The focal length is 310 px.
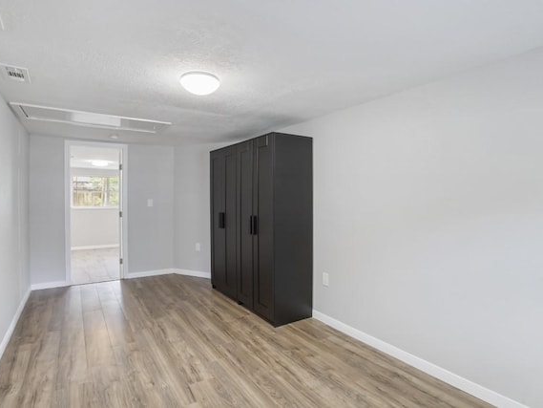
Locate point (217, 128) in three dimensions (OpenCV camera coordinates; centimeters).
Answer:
(-71, -99, 404)

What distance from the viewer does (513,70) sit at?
6.28 ft

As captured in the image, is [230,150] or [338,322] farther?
[230,150]

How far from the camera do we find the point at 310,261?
11.5 feet

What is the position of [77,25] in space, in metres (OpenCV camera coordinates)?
(-1.00, -0.93, 1.62)

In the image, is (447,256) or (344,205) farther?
(344,205)

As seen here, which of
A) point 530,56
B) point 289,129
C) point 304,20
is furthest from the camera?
point 289,129

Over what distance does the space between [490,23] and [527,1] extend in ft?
0.58

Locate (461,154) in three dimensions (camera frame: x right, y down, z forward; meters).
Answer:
(1.35, -0.35, 2.18)

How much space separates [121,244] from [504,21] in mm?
5365

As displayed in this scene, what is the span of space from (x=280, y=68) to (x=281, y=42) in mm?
353

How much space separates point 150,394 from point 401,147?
266 cm

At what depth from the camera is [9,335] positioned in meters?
2.91

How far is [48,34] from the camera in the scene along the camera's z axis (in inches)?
67.6

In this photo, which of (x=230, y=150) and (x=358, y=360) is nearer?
(x=358, y=360)

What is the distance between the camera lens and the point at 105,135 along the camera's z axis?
4.38 m

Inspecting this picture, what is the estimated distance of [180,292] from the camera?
171 inches

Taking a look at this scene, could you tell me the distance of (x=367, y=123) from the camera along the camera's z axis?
2.86 m

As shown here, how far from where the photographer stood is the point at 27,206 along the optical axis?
4.27m

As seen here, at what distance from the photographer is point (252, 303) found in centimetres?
359

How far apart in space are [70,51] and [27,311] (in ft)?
10.5

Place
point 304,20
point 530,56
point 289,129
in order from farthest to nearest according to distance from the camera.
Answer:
point 289,129 → point 530,56 → point 304,20

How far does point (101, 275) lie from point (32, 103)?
326 cm
